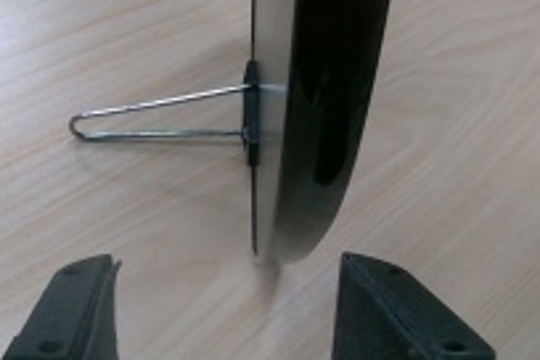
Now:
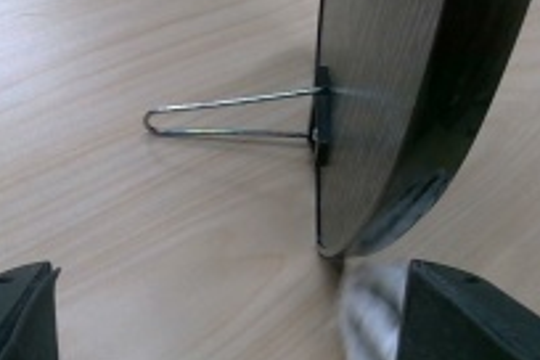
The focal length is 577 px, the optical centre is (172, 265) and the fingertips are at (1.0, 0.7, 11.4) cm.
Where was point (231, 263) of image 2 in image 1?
[164, 272]
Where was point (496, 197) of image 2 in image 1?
[439, 187]
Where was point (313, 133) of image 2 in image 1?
[245, 131]
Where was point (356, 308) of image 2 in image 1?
[291, 312]
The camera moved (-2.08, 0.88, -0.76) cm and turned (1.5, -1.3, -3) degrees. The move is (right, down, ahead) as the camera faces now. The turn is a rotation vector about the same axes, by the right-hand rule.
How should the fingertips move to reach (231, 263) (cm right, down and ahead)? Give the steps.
In image 1: (164, 272)
Lens distortion: small
With the camera's turn undone = (164, 272) rotated by (-1.5, 1.3, 3) degrees = (176, 287)
Disparity in x = 176 − 231 = -55 px
Pixels from centre = 176 − 172 = 4 px
Depth = (focal length × move right − pixels from centre × move ahead) / disparity = (577 × (-2.08) − 4 × (-0.76)) / (-55) = (-1200.16 − (-3.04)) / (-55) = -1197.12 / (-55) = 21.8 cm
Right of the camera = (x − centre x) × depth / focal length = (231 − 172) × 21.8 / 577 = 2.2 cm
Down from the camera = (y − centre y) × depth / focal length = (263 − 265) × 21.8 / 577 = -0.1 cm
From the fingertips = (right, down, depth) − fingertips = (2.2, -0.1, 21.8) − (1.0, 0.7, 11.4) = (1.2, -0.8, 10.4) cm
If I closed now, would that point be between the fingertips? no
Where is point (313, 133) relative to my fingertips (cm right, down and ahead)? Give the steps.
In image 1: (245, 131)
Lens distortion: small
With the camera's turn undone = (245, 131) rotated by (-1.5, 1.3, 3) degrees = (264, 151)
Disparity in x = 264 − 313 = -49 px
Pixels from centre = 264 − 172 = 92 px
Depth = (focal length × move right − pixels from centre × move ahead) / disparity = (577 × (-2.08) − 92 × (-0.76)) / (-49) = (-1200.16 − (-69.92)) / (-49) = -1130.24 / (-49) = 23.1 cm
Right of the camera = (x − centre x) × depth / focal length = (313 − 172) × 23.1 / 577 = 5.6 cm
Down from the camera = (y − centre y) × depth / focal length = (133 − 265) × 23.1 / 577 = -5.3 cm
From the fingertips = (right, down, depth) − fingertips = (5.6, -5.3, 23.1) − (1.0, 0.7, 11.4) = (4.6, -6.0, 11.7) cm
If I closed now, would that point be between the fingertips? no
